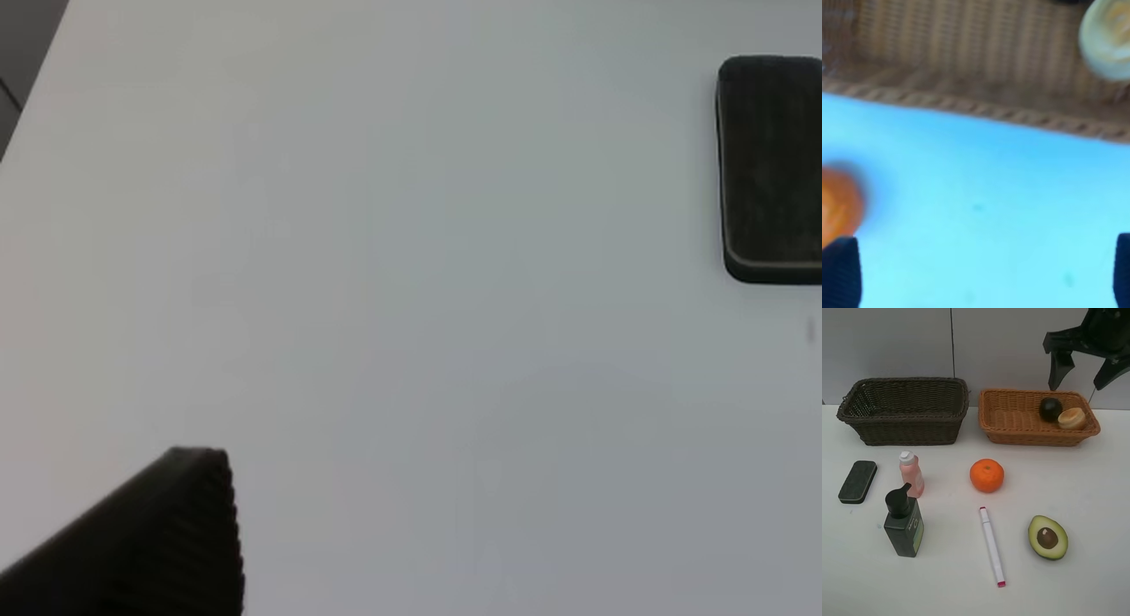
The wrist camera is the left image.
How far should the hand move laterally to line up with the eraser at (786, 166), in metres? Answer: 0.088 metres to the right.
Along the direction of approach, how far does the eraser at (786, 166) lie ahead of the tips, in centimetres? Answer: 30.9 centimetres.
